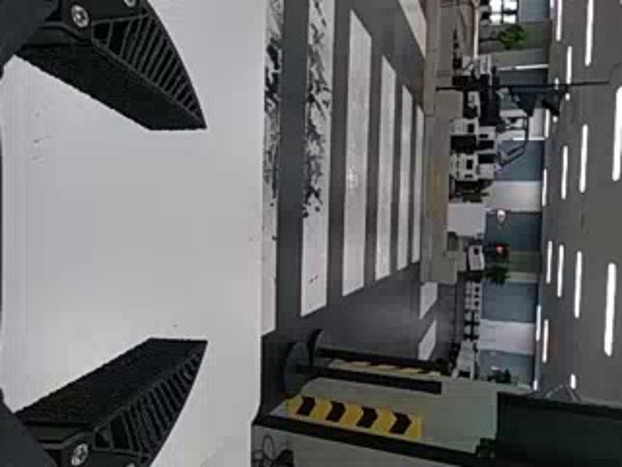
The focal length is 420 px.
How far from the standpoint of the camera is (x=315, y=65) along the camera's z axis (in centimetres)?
271.3

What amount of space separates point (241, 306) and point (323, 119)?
233.9 cm

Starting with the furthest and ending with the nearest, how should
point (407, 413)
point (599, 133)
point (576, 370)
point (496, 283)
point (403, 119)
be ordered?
point (496, 283), point (576, 370), point (599, 133), point (403, 119), point (407, 413)

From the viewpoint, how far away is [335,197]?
3.12 m

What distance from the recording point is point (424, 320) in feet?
23.23

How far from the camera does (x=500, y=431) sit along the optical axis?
4.711ft

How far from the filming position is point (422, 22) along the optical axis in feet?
19.10

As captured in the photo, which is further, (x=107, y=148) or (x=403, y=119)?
(x=403, y=119)

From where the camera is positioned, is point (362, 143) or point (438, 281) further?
point (438, 281)

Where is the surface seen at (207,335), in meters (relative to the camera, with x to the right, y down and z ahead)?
(-0.149, 0.148, 0.630)

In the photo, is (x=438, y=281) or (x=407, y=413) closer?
(x=407, y=413)

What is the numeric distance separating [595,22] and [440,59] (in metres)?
2.76

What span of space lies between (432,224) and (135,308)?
21.987 feet

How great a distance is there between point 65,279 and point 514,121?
1194.3 centimetres

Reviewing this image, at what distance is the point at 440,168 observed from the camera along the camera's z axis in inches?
285.62

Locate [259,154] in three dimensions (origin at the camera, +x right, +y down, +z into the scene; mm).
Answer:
(-86, -135, 736)

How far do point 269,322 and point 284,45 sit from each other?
4.966 ft

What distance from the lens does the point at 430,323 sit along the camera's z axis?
7728mm

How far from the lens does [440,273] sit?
6559 millimetres

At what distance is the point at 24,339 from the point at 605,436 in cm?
163.3

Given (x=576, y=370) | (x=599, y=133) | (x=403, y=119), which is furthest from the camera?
(x=576, y=370)

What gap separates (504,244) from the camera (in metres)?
13.14

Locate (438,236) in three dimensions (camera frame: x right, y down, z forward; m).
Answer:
(2.217, 0.050, 7.164)
